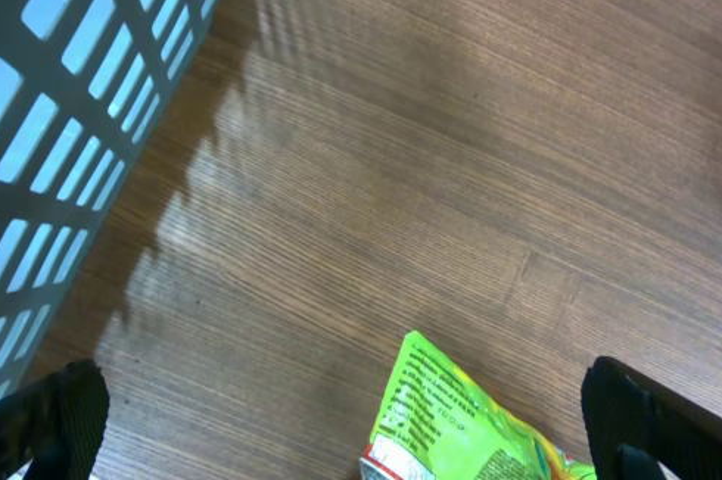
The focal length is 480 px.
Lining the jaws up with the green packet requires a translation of 2.0 inches right and 5.6 inches down.
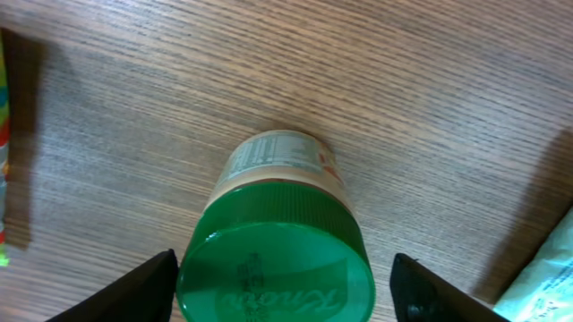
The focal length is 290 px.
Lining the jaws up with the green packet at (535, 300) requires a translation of 6.1 inches right and 3.2 inches down.
